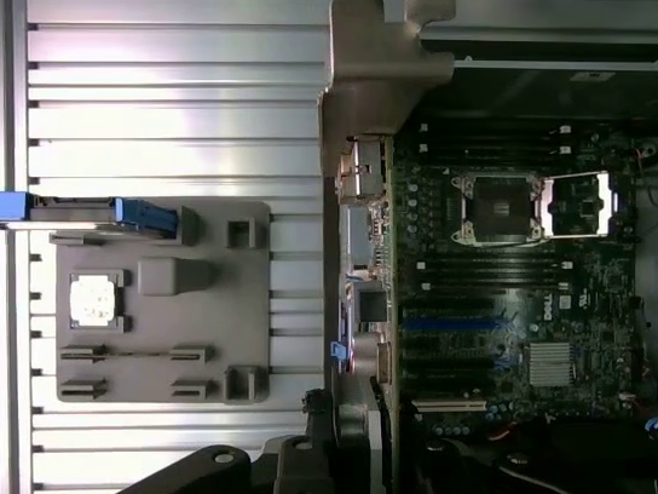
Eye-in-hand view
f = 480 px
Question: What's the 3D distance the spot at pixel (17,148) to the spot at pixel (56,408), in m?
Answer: about 0.276 metres

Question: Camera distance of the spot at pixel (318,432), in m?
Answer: about 0.119 metres

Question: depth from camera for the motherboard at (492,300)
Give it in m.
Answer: about 0.480 metres

